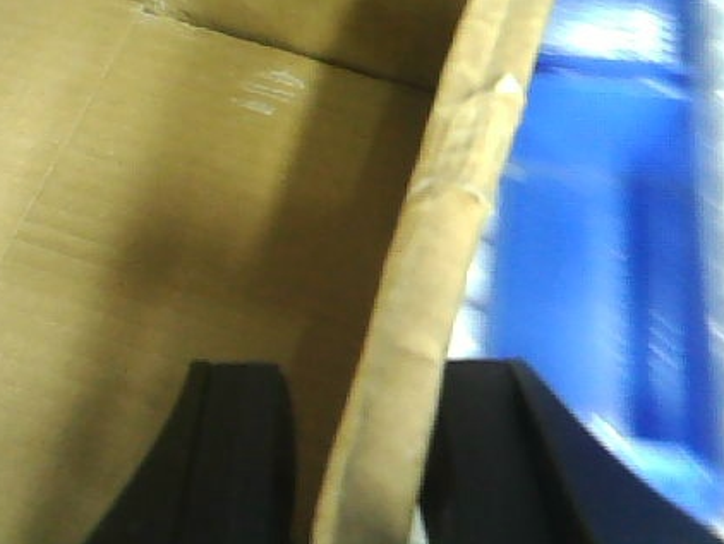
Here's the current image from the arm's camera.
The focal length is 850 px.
estimated depth of the surface at (86, 30) (centimeters) = 34.2
distance from camera to the surface at (350, 268) (centimeters) = 31.0
line length the surface at (355, 184) to the surface at (395, 206) (centimeters) = 1.7
